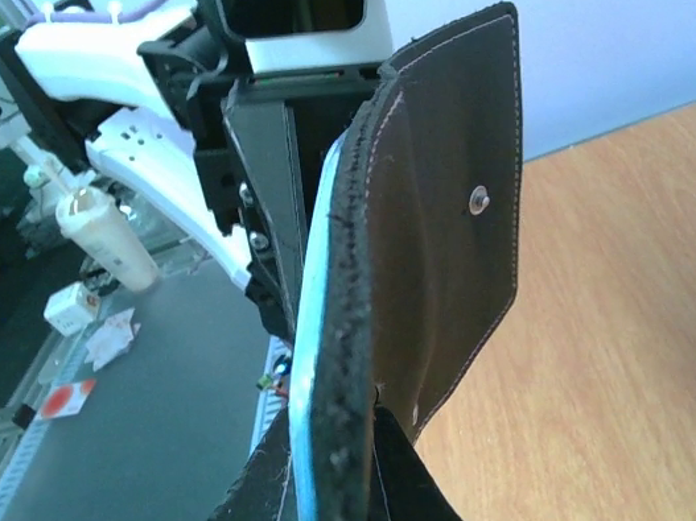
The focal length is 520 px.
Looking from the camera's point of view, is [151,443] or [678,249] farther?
[151,443]

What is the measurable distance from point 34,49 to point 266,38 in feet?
1.073

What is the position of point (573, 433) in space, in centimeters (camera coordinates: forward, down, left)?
(40.3, 13.2, -17.3)

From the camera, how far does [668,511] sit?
0.343 m

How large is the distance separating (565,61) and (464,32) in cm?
61.8

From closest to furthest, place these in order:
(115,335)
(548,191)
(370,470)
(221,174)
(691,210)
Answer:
(370,470) < (221,174) < (691,210) < (548,191) < (115,335)

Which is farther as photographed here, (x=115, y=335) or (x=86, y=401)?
(x=115, y=335)

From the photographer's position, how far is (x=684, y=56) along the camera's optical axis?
2.158ft

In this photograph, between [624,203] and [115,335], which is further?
[115,335]

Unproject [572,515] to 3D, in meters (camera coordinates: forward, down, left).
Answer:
(0.363, 0.176, -0.155)

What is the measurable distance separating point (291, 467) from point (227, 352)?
1.957ft

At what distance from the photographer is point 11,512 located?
1.938ft

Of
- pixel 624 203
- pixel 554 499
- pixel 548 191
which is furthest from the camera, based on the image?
pixel 548 191

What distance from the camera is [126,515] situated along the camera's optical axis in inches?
20.49

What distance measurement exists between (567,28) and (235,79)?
59.8 centimetres

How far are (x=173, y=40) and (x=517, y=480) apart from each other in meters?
0.388

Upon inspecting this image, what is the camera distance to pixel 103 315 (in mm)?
833

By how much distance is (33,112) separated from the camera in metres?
0.429

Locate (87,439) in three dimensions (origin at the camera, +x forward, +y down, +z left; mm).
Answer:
(630, 222, 321)

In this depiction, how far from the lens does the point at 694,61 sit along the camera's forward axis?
2.172ft

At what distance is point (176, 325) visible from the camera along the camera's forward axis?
733 millimetres

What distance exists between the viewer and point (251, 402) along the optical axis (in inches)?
22.13

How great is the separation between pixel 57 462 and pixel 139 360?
154 millimetres
